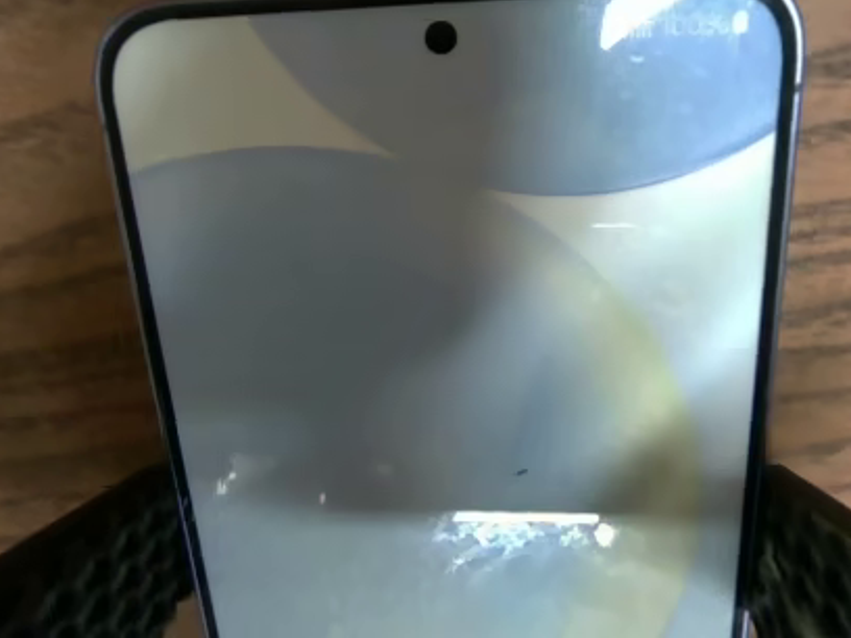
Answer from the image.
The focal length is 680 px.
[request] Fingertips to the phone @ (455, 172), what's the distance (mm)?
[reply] I estimate 48 millimeters.
